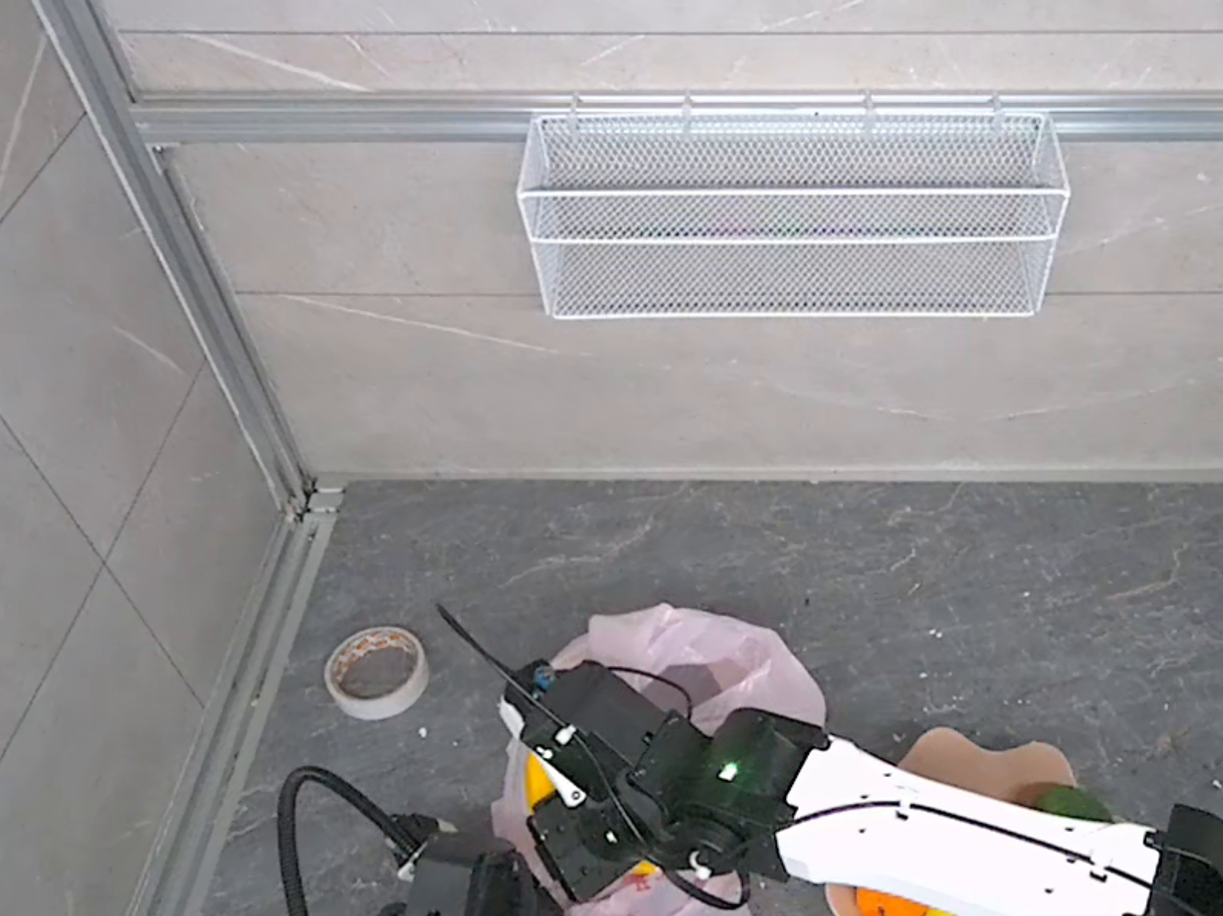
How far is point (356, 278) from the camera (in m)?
1.07
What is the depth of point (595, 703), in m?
0.60
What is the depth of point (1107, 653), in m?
1.08
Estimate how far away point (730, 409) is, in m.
1.19
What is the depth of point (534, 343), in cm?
113.8
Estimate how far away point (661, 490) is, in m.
1.22
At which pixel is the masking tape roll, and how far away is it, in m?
(354, 639), 1.073 m
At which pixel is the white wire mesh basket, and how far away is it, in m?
(636, 230), 0.898 m
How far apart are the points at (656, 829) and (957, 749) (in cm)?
42.1
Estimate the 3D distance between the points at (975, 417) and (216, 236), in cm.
76.7
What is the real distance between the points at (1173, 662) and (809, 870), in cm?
62.5
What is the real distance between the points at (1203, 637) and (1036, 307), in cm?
37.8
